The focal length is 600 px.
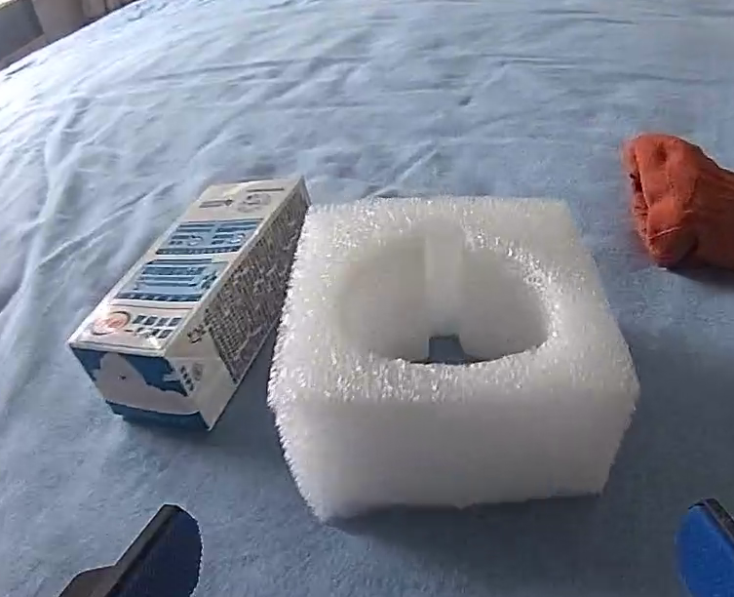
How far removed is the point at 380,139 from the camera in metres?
0.37

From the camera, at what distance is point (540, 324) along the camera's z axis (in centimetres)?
15.0

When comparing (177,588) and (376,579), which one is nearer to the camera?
(177,588)

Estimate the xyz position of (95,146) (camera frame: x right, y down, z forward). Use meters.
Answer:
(-0.254, -0.142, 0.505)

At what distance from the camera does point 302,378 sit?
0.13 metres

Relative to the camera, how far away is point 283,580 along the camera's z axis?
0.15 meters

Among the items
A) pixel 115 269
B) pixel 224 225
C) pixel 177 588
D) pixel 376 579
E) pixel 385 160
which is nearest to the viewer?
pixel 177 588

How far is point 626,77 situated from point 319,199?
0.836ft

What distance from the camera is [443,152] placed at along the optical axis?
339mm

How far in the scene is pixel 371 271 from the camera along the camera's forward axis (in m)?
0.16

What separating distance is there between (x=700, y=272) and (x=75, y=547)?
25.7 centimetres

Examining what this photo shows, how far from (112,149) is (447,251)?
41.9 cm

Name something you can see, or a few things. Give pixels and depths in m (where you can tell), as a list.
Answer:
- foam block (453, 360)
- cloth (707, 218): 0.202 m
- carton (200, 301): 0.195 m

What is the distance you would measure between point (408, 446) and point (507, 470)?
27 mm

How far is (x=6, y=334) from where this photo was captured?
28.9 centimetres

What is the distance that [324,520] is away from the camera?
0.16 metres

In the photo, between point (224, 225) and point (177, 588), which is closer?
point (177, 588)

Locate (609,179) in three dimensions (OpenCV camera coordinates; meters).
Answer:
(0.123, -0.062, 0.285)
